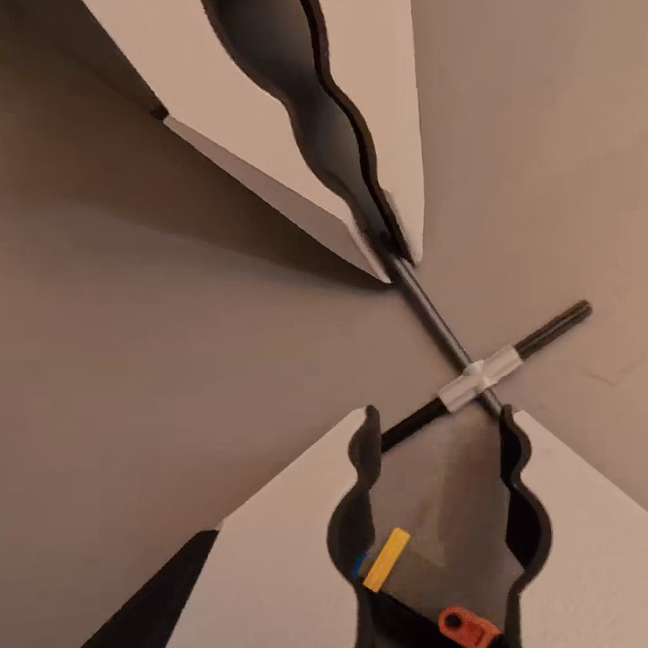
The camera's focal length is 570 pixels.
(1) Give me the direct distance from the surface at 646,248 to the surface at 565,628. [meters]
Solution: about 0.123 m
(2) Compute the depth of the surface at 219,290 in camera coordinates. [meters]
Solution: about 0.196 m
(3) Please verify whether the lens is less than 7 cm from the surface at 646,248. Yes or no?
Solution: no
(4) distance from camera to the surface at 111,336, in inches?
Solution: about 8.1 in
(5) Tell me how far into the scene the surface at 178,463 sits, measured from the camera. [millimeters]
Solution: about 183 mm
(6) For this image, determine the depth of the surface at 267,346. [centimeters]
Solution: about 18.5 cm
